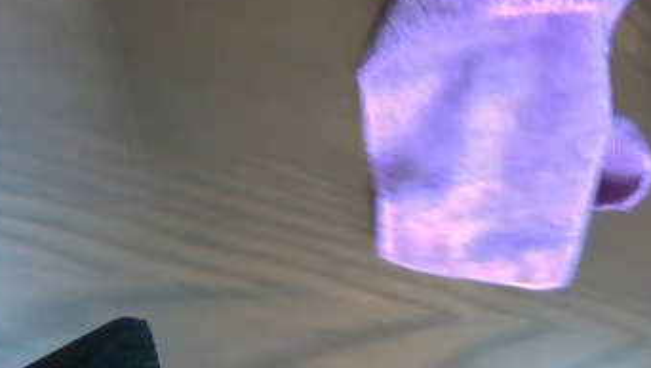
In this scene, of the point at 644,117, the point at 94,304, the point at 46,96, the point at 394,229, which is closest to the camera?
the point at 46,96

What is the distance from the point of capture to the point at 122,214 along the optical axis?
25.7 cm

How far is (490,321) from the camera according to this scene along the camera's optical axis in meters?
0.359

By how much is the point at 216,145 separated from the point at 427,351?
16.5cm

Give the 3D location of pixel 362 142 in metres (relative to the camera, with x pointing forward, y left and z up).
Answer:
(0.297, -0.019, 0.020)

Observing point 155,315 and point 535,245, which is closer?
point 155,315

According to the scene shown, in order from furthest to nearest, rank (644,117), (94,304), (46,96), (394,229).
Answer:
(644,117) → (394,229) → (94,304) → (46,96)

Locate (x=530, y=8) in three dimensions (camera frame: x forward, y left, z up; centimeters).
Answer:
(27.7, -9.7, 8.3)

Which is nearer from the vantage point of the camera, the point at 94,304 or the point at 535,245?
the point at 94,304

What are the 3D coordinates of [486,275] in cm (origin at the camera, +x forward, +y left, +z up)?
(30.1, -8.0, -4.5)

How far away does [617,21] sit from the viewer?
1.184 ft

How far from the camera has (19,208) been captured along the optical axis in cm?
24.2

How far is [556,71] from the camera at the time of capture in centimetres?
29.3

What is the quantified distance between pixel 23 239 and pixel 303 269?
0.113 m

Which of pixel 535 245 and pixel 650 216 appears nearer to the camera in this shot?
pixel 535 245

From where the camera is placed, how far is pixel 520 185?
0.298 m

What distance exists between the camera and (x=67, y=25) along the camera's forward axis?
0.234m

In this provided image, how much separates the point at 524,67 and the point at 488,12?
3.8 cm

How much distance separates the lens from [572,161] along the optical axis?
293 mm

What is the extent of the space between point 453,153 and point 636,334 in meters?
0.248

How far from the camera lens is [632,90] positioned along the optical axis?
0.380 meters

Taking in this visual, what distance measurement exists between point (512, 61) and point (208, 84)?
0.148m

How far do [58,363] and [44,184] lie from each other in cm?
17.3
